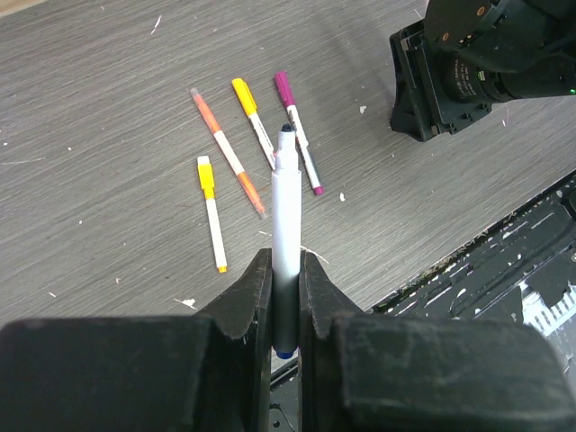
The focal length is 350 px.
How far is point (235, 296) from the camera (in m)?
0.094
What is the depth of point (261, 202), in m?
0.360
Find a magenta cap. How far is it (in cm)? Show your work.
Pixel: (283, 83)
Edges: (279, 71), (289, 105)
Apparent span = √((289 - 279)² + (105 - 71)²) = 35 px
Physical span ≈ 3.9 cm
Depth = focal length · physical span / apparent span = 350 · 3.9 / 35 = 39.0 cm
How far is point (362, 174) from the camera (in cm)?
38.8
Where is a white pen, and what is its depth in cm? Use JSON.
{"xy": [286, 175], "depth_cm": 10.1}
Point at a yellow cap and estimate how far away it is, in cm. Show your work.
Pixel: (240, 87)
Edges: (237, 78), (252, 113)
Apparent span = √((252 - 237)² + (113 - 78)²) = 38 px
Physical span ≈ 4.0 cm
Depth = focal length · physical span / apparent span = 350 · 4.0 / 38 = 36.8 cm
